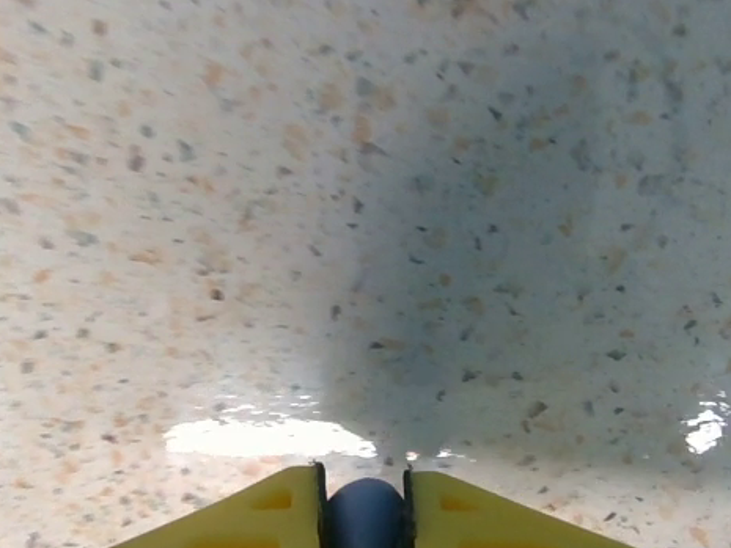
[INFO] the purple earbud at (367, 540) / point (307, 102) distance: 0.067 m
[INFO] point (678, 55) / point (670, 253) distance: 0.029 m
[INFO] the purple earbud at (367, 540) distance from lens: 0.083 m
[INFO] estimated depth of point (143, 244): 0.111 m
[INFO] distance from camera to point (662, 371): 0.098 m
